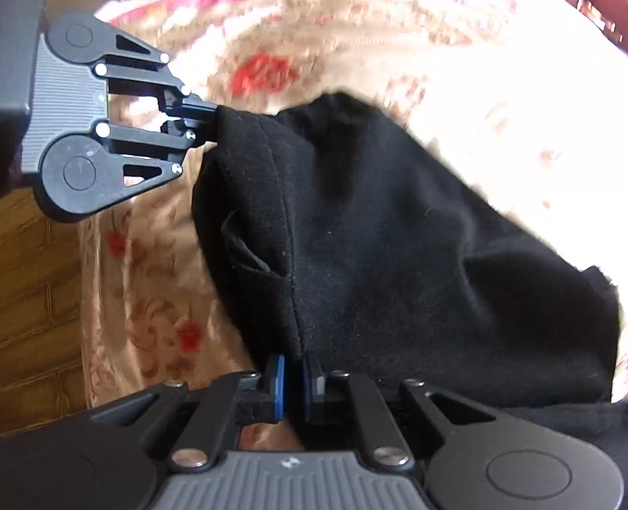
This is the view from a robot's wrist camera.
| line length the surface at (104,470) to the surface at (115,327) | 19.0 cm |
| the surface at (104,470) depth value | 4.3 cm |
| camera-to-surface at (126,378) distance | 18.9 cm |
| the surface at (115,327) distance from viewpoint | 20.4 cm |
